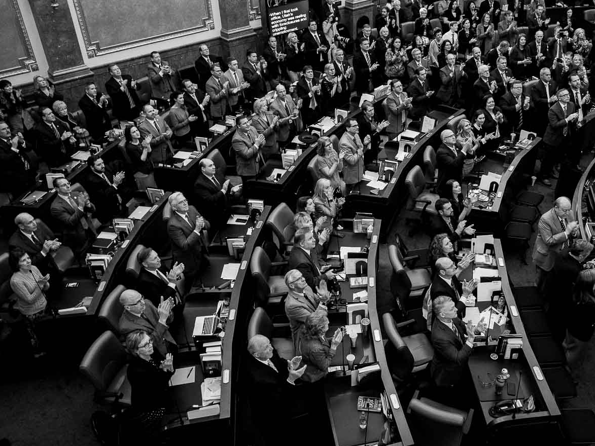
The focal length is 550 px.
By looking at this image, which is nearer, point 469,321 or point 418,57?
point 469,321

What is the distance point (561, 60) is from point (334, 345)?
28.4 ft

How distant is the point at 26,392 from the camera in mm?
6881

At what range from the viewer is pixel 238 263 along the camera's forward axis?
7.11 meters

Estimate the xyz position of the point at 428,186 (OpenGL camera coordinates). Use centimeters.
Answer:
(212, 59, -868)

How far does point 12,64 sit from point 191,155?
4.31m

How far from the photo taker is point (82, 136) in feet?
32.1

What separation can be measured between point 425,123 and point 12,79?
302 inches

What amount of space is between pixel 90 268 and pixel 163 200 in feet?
4.97

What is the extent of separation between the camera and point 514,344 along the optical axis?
5.47m

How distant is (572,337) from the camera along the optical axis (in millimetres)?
6739

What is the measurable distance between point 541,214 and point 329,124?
3931 mm

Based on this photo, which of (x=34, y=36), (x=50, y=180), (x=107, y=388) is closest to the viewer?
(x=107, y=388)

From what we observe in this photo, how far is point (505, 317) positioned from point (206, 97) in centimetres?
694

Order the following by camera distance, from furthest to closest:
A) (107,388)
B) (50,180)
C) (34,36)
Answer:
(34,36), (50,180), (107,388)

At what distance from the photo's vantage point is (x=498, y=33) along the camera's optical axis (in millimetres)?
13246

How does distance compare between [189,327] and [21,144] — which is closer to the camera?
[189,327]

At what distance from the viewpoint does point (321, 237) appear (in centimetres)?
701

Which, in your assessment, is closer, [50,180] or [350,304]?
[350,304]

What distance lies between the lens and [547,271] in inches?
273

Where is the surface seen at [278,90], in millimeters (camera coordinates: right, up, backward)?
(-326, 2365, -9807)

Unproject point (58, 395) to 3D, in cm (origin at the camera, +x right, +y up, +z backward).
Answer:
(-272, -198, -680)

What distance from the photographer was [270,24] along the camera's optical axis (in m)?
13.0
